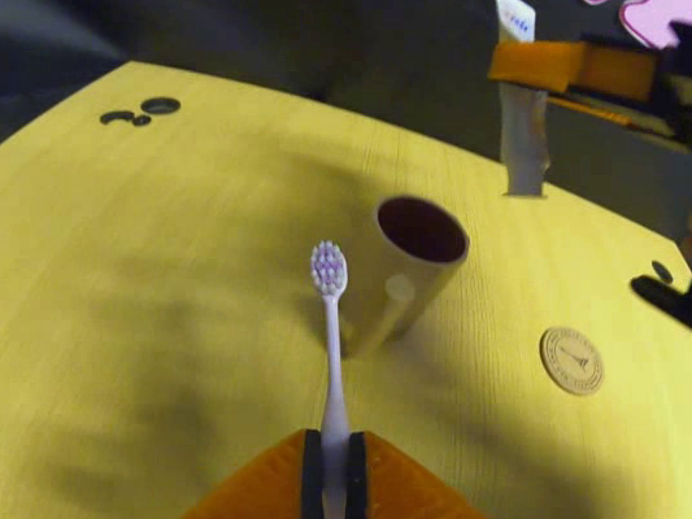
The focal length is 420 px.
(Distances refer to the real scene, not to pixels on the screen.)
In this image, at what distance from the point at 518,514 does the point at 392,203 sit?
29.5 centimetres

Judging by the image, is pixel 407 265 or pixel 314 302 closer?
pixel 407 265

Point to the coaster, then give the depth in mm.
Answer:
(570, 360), 373 mm

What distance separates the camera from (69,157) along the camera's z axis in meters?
0.37

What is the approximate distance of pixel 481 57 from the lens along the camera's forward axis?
0.45 m

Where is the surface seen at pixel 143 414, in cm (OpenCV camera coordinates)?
(-13.1, 11.4, 22.9)

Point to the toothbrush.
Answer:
(330, 350)

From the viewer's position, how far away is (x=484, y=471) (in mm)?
268

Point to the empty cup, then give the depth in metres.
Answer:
(407, 280), 0.253 metres

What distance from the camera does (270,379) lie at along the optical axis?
0.28 meters

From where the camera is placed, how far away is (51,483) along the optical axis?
0.561 feet

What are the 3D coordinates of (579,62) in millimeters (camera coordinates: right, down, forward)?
(125, -119, 174)

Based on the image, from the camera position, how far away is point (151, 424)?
0.744 feet

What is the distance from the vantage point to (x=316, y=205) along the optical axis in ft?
1.41

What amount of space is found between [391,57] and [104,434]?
1.779 ft

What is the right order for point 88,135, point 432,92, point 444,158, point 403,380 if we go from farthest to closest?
point 444,158, point 432,92, point 88,135, point 403,380

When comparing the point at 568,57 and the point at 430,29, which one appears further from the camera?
the point at 430,29

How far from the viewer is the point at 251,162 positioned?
450mm

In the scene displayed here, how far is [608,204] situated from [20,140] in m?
0.90

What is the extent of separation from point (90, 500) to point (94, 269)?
0.20 m
